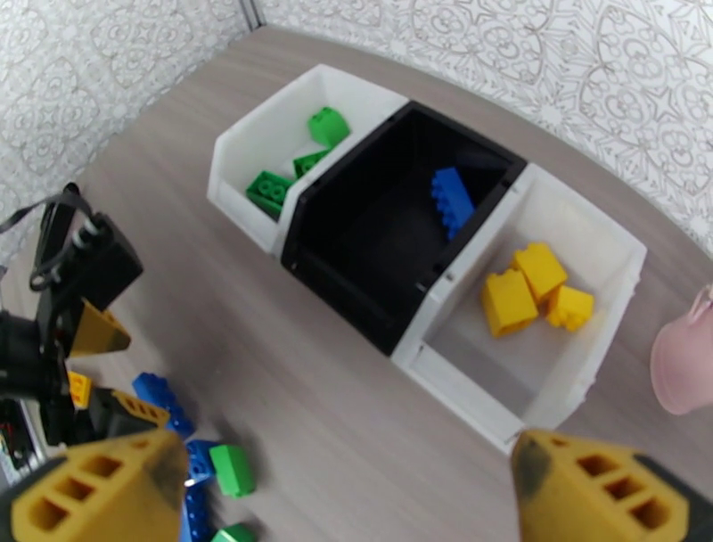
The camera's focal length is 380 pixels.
Operator: Suppose the camera were aimed squarely at the yellow lego located at (511, 311). Which way, left or right, should it pan to center the blue brick located at (151, 388)?
Robot: left
Operator: If I exchange the positions of the blue brick located at (151, 388) and the yellow lego located at (511, 311), which way does the blue brick located at (151, 388) travel in this photo, right or left?
Robot: right
Operator: Scanning sideways across the image, starting from which edge, left or right, would the yellow brick located at (570, 307) turn up later?
Robot: left
Operator: To push the yellow brick located at (570, 307) off the farther of the photo's left and right edges, which side of it do I poke, left or right?
Robot: right
